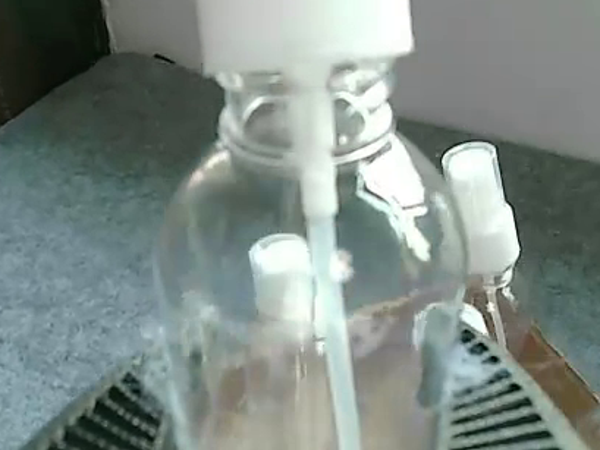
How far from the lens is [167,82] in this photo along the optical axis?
56.9cm

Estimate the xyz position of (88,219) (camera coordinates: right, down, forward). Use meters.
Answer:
(-0.144, -0.004, 0.445)

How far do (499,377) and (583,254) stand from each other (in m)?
0.310

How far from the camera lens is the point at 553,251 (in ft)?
1.292

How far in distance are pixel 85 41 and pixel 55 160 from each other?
15.9cm

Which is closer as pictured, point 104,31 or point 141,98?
point 141,98

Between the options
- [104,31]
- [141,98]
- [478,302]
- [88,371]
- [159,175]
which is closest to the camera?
[478,302]

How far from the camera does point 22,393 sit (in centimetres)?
34.5

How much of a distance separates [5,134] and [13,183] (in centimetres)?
7.4

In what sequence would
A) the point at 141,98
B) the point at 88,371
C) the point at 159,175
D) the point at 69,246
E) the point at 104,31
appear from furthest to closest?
the point at 104,31, the point at 141,98, the point at 159,175, the point at 69,246, the point at 88,371

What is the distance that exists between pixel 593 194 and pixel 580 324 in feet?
0.351

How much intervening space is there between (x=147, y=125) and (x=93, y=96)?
0.077m

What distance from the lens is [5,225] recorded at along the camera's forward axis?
17.54 inches

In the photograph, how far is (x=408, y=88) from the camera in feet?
1.640

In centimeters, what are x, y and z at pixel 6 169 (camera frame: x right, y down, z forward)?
(-22.4, -4.3, 49.4)

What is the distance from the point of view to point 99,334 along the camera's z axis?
37.1cm

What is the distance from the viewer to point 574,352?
13.49 inches

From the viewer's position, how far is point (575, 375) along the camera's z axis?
280 mm

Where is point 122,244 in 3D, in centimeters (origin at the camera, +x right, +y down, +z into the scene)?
(-11.5, 1.2, 42.4)

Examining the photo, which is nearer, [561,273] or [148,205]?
[561,273]

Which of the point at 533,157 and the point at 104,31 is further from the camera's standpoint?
the point at 104,31

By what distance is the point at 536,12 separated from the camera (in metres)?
0.422

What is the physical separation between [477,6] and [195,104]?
228 millimetres
